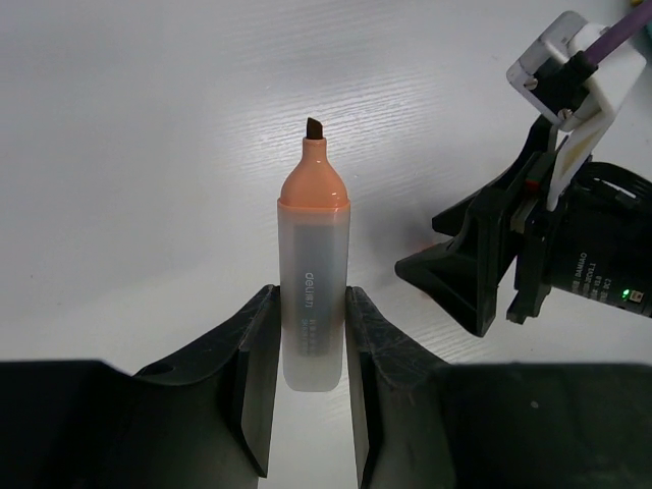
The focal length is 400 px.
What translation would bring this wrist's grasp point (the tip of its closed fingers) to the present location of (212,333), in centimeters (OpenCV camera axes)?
(-2.3, 0.4, -5.2)

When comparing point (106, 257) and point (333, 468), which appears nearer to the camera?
point (106, 257)

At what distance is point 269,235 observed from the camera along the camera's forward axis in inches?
11.66

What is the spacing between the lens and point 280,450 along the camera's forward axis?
0.29 meters

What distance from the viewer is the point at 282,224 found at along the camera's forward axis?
0.13 metres

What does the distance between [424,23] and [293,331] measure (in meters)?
0.30

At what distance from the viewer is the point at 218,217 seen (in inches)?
11.37

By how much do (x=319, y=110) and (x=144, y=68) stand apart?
0.425 feet

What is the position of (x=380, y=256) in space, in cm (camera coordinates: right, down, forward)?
(4.1, 0.5, 31.4)

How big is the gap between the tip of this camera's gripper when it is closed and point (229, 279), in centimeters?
15.4

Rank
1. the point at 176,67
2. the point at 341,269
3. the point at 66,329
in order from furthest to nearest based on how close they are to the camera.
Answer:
1. the point at 176,67
2. the point at 66,329
3. the point at 341,269

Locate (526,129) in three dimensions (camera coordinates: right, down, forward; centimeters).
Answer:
(17.5, -10.7, 35.0)

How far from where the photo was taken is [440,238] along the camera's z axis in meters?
0.33

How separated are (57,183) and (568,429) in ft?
1.04

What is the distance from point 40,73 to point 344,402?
31.6cm

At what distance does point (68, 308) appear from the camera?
26.4 centimetres

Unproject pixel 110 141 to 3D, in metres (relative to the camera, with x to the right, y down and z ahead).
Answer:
(-0.152, -0.076, 0.275)

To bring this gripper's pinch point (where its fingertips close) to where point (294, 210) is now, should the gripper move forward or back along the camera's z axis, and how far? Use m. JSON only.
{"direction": "back", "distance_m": 0.025}

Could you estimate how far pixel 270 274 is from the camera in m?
0.29

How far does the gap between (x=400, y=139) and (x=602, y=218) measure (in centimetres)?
16.9

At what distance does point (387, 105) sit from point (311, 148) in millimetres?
226

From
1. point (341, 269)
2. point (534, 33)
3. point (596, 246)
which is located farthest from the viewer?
point (534, 33)

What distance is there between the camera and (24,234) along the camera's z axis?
0.855 feet

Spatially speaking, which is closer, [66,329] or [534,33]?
[66,329]

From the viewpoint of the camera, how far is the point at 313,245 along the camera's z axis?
0.422ft

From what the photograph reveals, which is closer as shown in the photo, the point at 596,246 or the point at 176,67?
the point at 596,246

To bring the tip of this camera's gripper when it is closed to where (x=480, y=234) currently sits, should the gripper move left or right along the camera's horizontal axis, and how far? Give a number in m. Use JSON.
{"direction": "right", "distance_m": 0.081}
